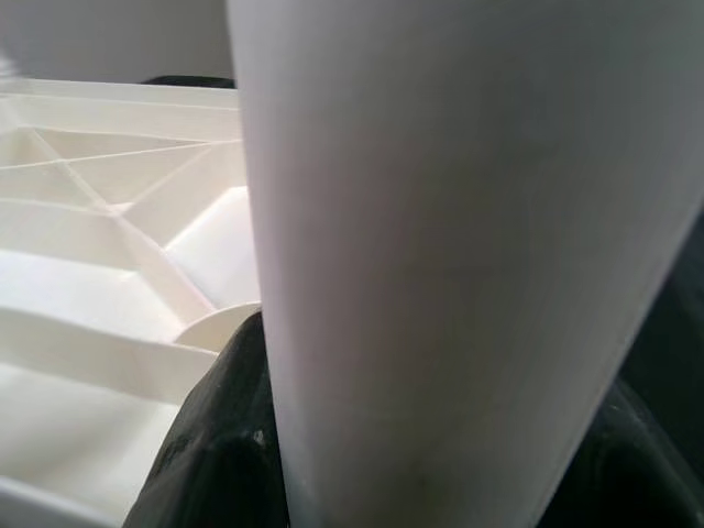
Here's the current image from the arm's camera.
<question>How much extra depth does point [185, 231] have over point [465, 290] (cm)? Reply in plain English.</question>
<answer>The distance from the camera to point [185, 231] exceeds that to point [465, 290] by 17.7 centimeters.</answer>
<question>What's the depth of point [157, 459] in this frame (cm)? Reply in plain English.</question>
<answer>Along the camera's viewing axis, point [157, 459] is 5.9 centimeters out.</answer>
<question>From where this photo was taken, how far away is point [105, 293] (cm)? Reply in plain English.</question>
<answer>Point [105, 293] is at a depth of 17.5 centimeters.</answer>
<question>Estimate depth: point [636, 51]. In cm, please. Reply in plain English.</question>
<answer>Point [636, 51] is at a depth of 4.0 centimeters.</answer>
<question>distance camera point [462, 222]
In cm, please. Reply in plain English.</question>
<answer>Measured from the camera, point [462, 222] is 4.5 centimeters away.</answer>
<question>how far point [105, 293] from point [157, 459]
In cm, please. Reply in plain English.</question>
<answer>Going straight from point [105, 293] to point [157, 459] covers 13.7 centimeters.</answer>
